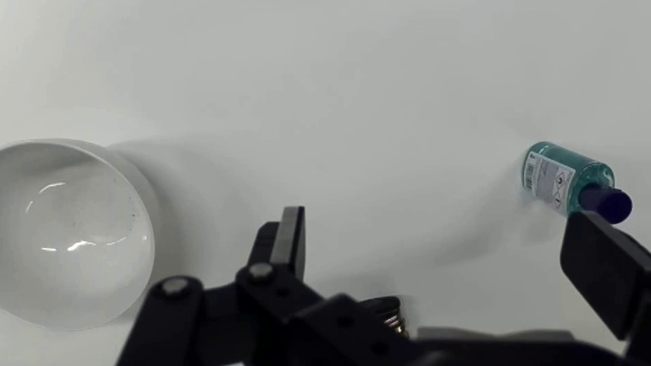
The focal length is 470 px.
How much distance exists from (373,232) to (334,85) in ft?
0.460

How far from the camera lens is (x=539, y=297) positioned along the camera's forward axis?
45.6 centimetres

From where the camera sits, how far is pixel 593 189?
0.325 metres

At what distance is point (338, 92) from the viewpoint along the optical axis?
16.03 inches

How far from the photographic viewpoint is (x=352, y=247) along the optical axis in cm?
44.3

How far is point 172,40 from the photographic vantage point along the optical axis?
0.397 m

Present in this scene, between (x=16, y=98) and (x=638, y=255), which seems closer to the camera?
(x=638, y=255)

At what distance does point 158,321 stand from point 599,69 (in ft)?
1.402

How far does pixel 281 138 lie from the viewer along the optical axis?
1.368 feet

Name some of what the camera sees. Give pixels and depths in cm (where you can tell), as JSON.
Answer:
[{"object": "dark cap", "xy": [608, 205]}, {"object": "translucent teal bottle", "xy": [561, 171], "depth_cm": 35.6}]

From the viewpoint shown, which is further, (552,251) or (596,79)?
(552,251)

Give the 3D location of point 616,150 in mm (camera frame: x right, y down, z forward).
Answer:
(261, -29, 419)

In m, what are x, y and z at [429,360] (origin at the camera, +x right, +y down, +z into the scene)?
(0.017, 0.030, 0.079)

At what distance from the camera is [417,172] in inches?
16.74

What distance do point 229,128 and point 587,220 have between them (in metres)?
0.320

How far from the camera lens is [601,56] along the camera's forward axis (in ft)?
1.313

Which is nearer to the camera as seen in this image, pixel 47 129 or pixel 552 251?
pixel 47 129

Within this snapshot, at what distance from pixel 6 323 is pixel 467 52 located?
0.501 metres
